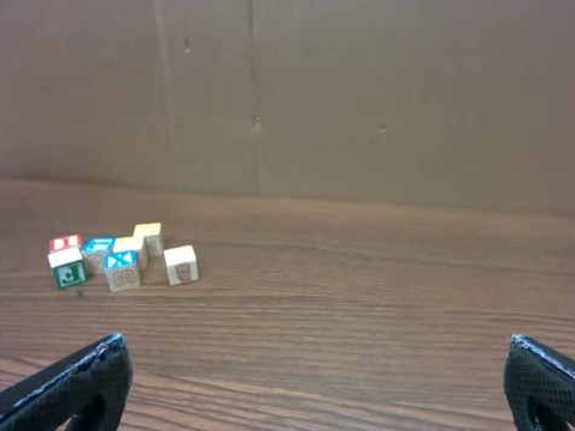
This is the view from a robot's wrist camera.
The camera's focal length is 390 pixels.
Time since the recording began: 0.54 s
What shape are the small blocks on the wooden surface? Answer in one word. Cube
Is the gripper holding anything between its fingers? No, there is nothing between the gripper's fingers.
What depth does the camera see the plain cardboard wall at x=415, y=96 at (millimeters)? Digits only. 547
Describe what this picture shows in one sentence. A few small blocks with coloured markings sit on the left side of a brown wood-grain surface in front of a plain brownish wall, with dark gripper fingers at the lower corners.
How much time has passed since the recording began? 0.54 seconds
